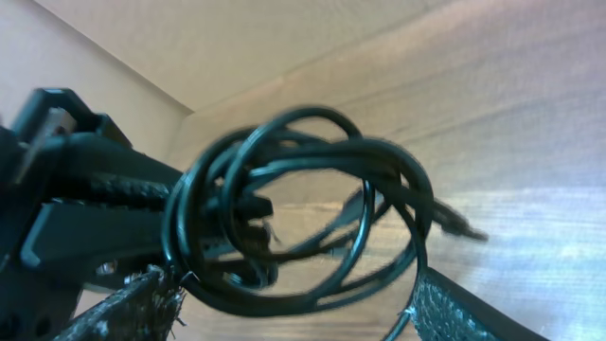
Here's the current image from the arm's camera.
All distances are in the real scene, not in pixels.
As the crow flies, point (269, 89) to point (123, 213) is 29.4 inches.
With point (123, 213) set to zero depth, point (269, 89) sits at 28.0 inches.
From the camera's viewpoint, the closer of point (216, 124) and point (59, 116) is point (59, 116).
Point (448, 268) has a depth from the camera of 14.1 inches.
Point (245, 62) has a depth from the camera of 31.7 inches.
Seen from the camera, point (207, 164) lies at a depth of 4.3 inches.
